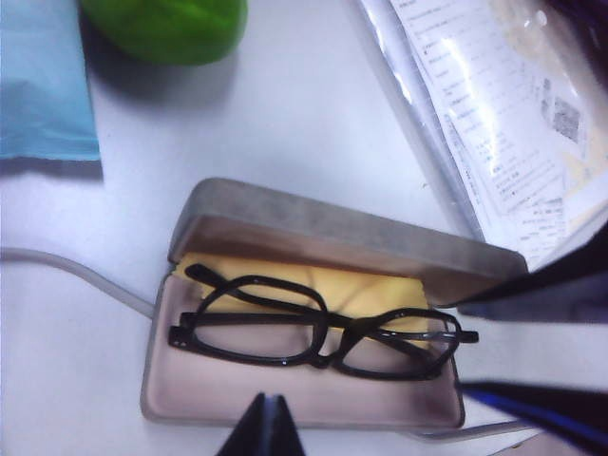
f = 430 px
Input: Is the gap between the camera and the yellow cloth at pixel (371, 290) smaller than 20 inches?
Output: yes
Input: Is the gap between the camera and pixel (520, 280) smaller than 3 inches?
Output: no
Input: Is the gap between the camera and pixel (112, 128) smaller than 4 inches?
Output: no
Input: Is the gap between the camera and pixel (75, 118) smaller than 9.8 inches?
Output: yes
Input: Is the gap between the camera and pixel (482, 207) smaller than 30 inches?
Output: yes
